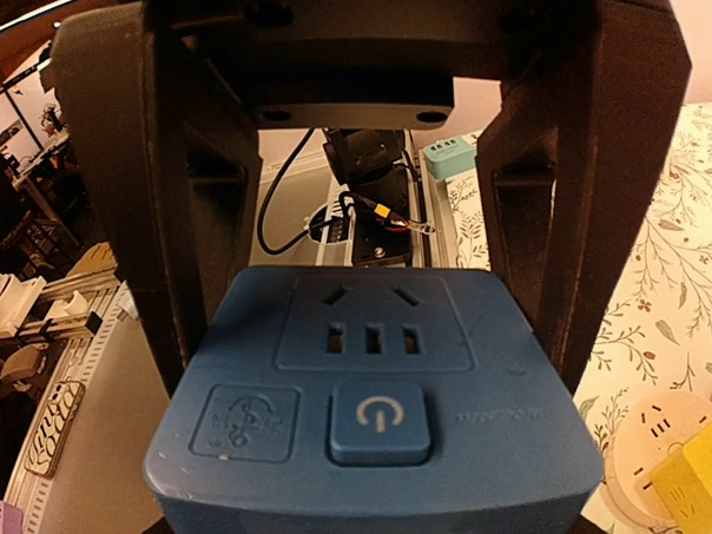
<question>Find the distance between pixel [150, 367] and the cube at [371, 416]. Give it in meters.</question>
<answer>Around 0.493 meters.</answer>
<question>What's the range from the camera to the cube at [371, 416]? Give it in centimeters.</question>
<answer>Estimated at 4.7 centimeters.</answer>
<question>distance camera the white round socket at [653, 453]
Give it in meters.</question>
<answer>The camera is 0.202 meters from the white round socket at [653, 453].</answer>
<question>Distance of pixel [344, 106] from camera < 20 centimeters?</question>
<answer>yes</answer>
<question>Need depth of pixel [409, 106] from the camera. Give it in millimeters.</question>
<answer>Roughly 91 millimeters.</answer>
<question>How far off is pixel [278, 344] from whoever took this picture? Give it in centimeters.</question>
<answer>About 6.2 centimeters.</answer>
